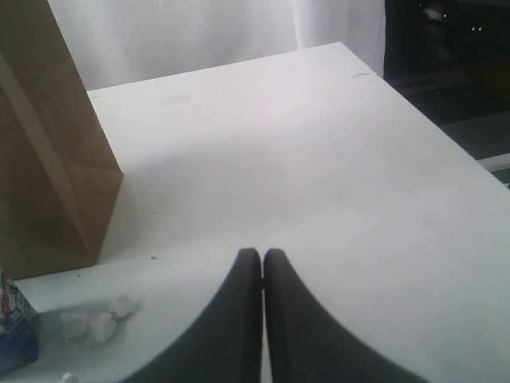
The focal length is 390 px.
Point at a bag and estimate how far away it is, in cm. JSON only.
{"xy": [60, 175], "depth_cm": 32.5}
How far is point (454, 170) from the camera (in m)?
0.392
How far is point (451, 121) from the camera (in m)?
1.602
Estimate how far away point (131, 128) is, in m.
0.562
